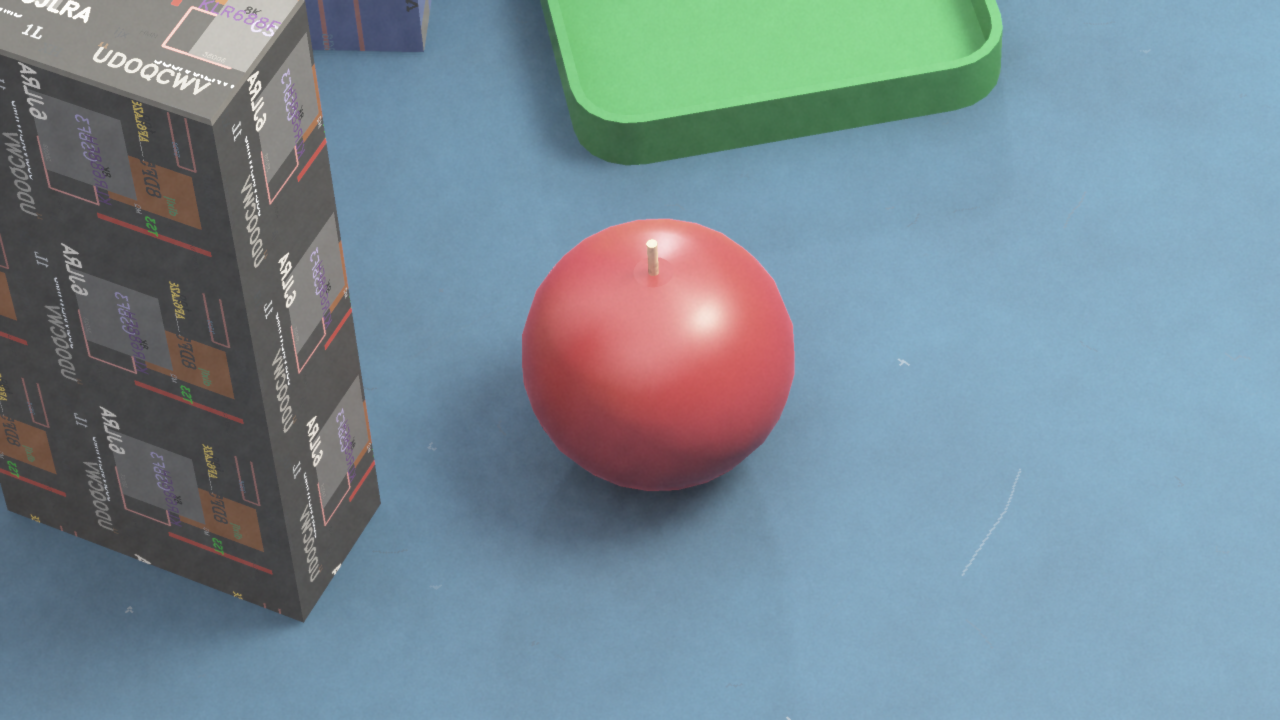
pixel (475, 637) depth (from camera) (m) = 0.908
the box at (178, 294) camera distance (m) = 0.830
est. distance pixel (105, 210) to the box at (178, 294) (m) = 0.026
pixel (283, 58) depth estimate (m) = 0.799
